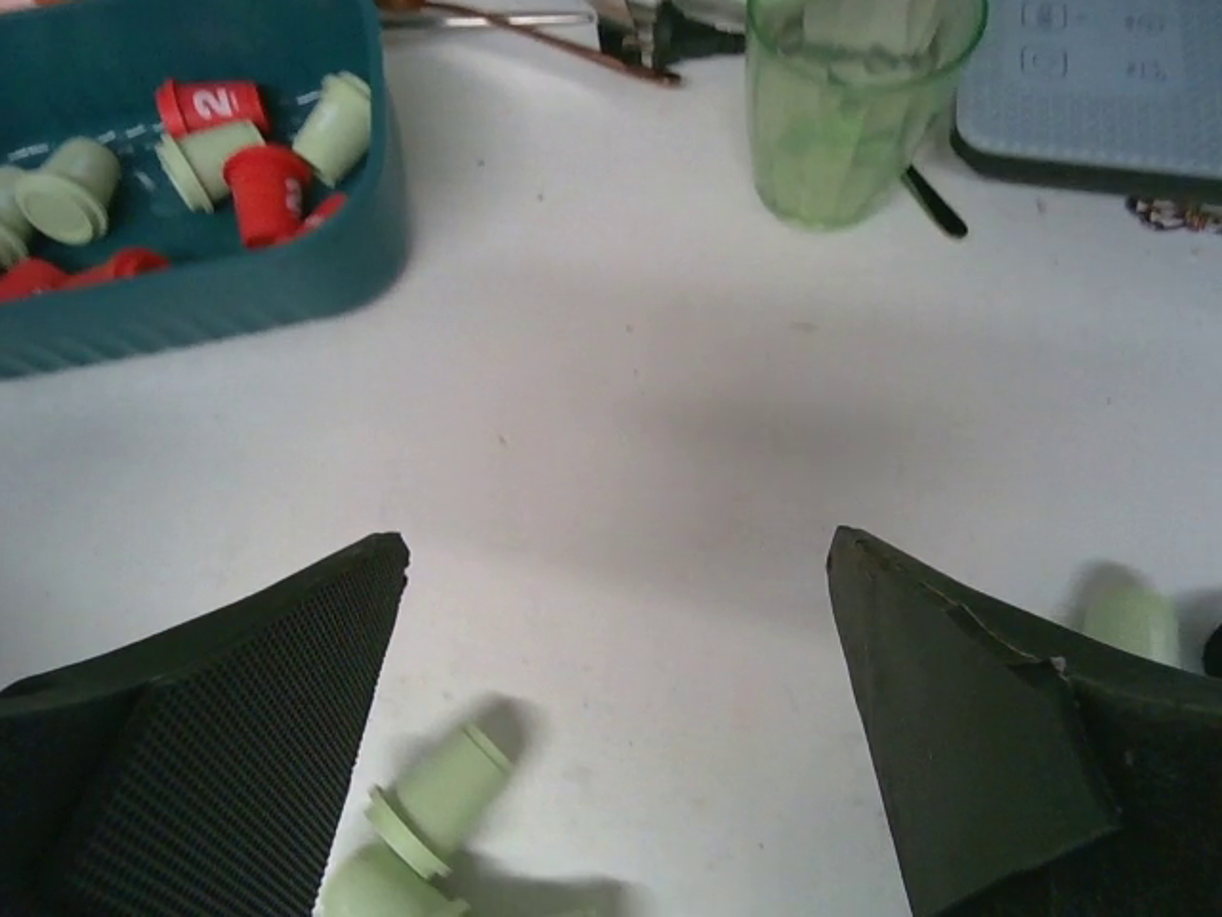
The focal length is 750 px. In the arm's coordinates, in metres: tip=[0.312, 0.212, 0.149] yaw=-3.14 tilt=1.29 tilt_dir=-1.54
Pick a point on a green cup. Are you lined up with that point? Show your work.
Green cup: at (65, 195)
Spot straight below the gripper: (640, 661)
Offset right in the image ≈ -0.254 m
Offset up in the image ≈ 0.201 m
Image right, in the arm's axes = (cos(yaw), sin(yaw)) = (cos(-3.14), sin(-3.14)) = (-1.000, -0.002)
Image up, in the arm's axes = (-sin(yaw), cos(yaw)) = (0.002, -1.000)
Move = offset right × image right + offset up × image up = -0.254 × (-1.000, -0.002) + 0.201 × (0.002, -1.000) = (0.254, -0.200) m
Target = tip + move = (0.312, 0.212) + (0.254, -0.200) = (0.566, 0.012) m
Distance to move = √(0.254² + (-0.200)²) = 0.323 m
Lined up (within 0.02 m)? 0.323 ≥ 0.02, so no
